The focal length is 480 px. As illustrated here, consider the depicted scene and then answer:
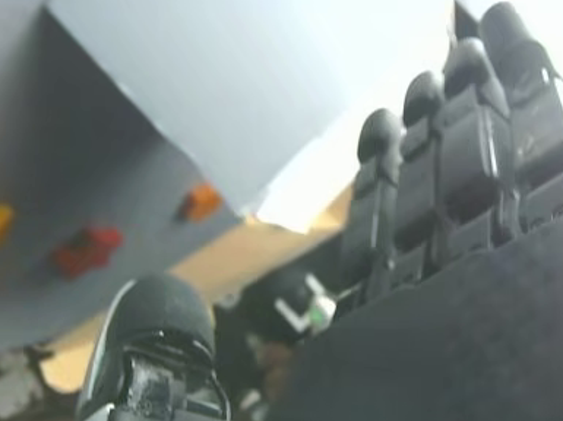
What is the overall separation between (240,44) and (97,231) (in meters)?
0.319

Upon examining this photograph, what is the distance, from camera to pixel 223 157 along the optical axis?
240 millimetres

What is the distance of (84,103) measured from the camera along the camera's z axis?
36.7cm

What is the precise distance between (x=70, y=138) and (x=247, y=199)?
208 mm

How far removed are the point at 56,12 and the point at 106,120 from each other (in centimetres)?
11.7

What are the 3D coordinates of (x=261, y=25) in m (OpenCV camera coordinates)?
(-0.009, -0.089, 0.238)

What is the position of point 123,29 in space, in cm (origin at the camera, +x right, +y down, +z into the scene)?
(-7.9, -9.3, 26.8)

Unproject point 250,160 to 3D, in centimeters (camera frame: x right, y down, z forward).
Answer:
(-1.4, -2.4, 23.4)

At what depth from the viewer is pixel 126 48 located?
267mm

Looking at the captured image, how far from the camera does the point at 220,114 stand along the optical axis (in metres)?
0.243

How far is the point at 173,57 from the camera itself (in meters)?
0.256

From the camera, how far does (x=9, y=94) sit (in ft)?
1.061

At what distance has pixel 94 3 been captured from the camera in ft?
0.906

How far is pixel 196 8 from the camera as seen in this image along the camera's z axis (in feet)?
0.829

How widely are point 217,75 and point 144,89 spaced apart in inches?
1.60

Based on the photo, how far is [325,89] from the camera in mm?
222

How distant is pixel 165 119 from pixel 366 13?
11.1 centimetres
